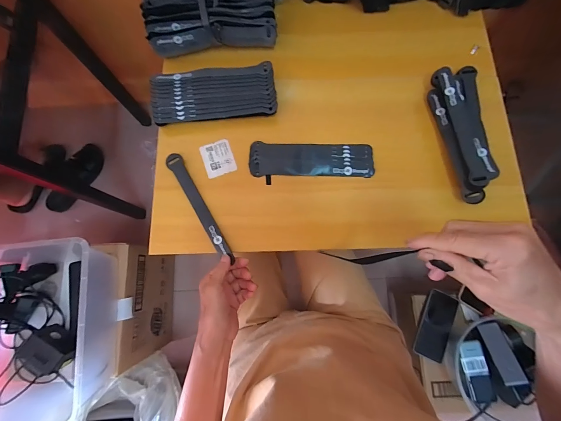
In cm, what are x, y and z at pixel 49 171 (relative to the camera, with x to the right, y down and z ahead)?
(-84.2, -14.3, 99.6)

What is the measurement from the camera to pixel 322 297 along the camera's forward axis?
49.2 cm

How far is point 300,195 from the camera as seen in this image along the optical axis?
0.447 m

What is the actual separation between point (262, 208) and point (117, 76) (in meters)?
0.668

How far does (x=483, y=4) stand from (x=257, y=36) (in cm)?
42.3

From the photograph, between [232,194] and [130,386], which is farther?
[130,386]

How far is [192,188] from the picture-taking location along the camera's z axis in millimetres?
436

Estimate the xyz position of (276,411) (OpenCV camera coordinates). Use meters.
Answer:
(-0.004, 0.183, 0.255)

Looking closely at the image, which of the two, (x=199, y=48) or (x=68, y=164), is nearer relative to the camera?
(x=199, y=48)

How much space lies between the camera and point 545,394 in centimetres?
27.3

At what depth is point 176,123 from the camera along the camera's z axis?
0.458 meters

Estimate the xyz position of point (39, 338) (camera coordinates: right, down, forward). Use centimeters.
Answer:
(-46.1, 24.5, 53.2)

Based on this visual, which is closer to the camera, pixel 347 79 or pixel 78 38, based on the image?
pixel 347 79

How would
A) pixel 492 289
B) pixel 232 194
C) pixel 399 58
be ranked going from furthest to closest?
1. pixel 399 58
2. pixel 232 194
3. pixel 492 289

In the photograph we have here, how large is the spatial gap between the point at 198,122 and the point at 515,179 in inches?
20.84

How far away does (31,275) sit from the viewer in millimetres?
624

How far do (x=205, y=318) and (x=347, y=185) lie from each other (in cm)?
28.4

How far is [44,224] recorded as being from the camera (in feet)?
3.345

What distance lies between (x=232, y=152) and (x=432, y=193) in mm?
329

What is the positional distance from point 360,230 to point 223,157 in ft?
0.823

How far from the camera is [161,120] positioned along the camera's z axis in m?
0.446

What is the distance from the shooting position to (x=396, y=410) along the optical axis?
25.5cm

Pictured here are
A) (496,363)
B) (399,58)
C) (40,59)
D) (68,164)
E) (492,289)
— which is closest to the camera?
(492,289)
